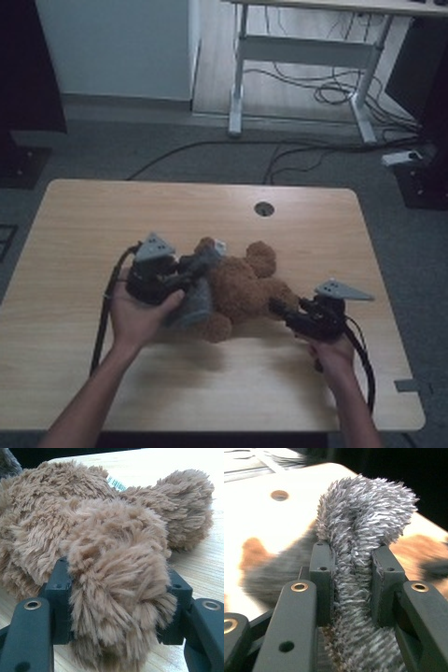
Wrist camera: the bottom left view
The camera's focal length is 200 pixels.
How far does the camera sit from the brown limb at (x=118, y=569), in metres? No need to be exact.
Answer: about 0.08 m
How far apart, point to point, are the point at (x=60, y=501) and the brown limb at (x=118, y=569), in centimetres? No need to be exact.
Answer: about 7 cm
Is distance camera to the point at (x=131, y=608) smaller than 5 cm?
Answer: no
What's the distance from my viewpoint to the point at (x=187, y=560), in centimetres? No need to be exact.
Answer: about 21 cm
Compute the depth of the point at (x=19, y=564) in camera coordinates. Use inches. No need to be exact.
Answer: about 4 in
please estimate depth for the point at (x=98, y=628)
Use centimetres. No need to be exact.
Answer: about 7 cm
